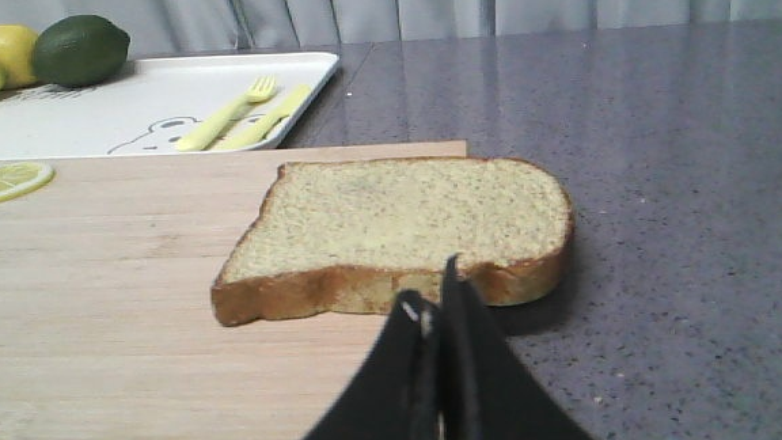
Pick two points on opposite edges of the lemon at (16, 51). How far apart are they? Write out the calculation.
Actual size ~ 6.0 cm
Opposite edges: (16, 25), (16, 87)
Size in the image = 87 - 25 = 62 px
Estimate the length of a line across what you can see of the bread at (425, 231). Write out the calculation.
Actual size ~ 14.1 cm
Opposite edges: (235, 246), (572, 221)
Size in the image = sqrt((572 - 235)**2 + (246 - 221)**2) = 338 px
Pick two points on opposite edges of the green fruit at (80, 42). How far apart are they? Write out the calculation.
Actual size ~ 6.6 cm
Opposite edges: (80, 15), (80, 86)
Size in the image = 86 - 15 = 71 px
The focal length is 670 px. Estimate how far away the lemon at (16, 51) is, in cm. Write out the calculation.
Distance = focal length * actual size / size in the image = 670 * 6.0 / 62 = 64.8 cm
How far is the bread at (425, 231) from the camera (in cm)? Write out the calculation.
Distance = focal length * actual size / size in the image = 670 * 14.1 / 338 = 27.9 cm
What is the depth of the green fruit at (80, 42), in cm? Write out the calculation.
Distance = focal length * actual size / size in the image = 670 * 6.6 / 71 = 62.3 cm
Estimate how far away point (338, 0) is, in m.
0.76
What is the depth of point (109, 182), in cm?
39.3
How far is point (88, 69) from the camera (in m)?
0.64
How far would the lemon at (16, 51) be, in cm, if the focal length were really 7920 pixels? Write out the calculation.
Distance = focal length * actual size / size in the image = 7920 * 6.0 / 62 = 766.5 cm
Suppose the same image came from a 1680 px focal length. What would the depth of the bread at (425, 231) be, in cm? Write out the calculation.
Distance = focal length * actual size / size in the image = 1680 * 14.1 / 338 = 70.1 cm
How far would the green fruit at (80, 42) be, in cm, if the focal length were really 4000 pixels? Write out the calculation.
Distance = focal length * actual size / size in the image = 4000 * 6.6 / 71 = 371.8 cm
